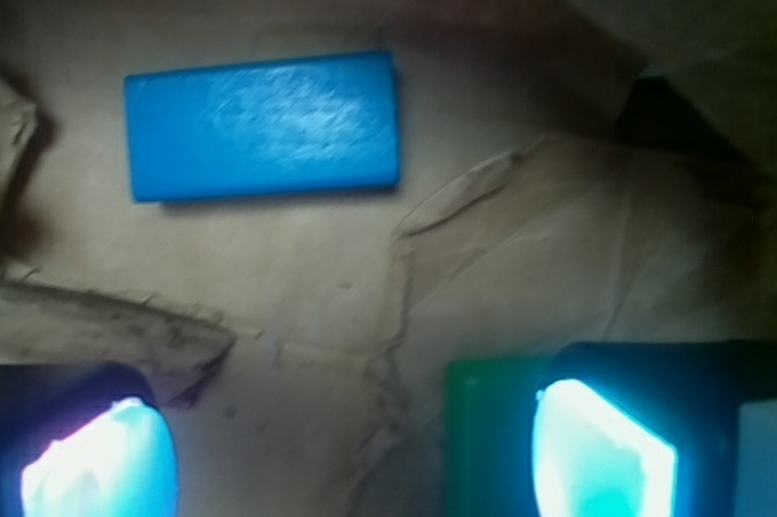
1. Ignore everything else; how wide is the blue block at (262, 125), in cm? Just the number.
2.9
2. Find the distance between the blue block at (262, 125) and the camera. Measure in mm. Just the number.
110
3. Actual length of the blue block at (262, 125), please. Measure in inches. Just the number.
2.4
